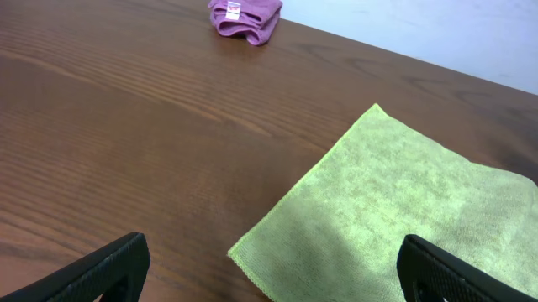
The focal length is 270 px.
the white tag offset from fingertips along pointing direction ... 40.9 cm
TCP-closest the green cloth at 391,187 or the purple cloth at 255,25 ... the green cloth
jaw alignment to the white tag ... 6.0 cm left, then 8.0 cm up
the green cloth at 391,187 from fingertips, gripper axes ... 13.4 cm right, then 9.6 cm down, then 18.3 cm forward
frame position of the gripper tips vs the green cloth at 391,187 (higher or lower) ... lower
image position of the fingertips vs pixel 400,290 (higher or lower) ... higher
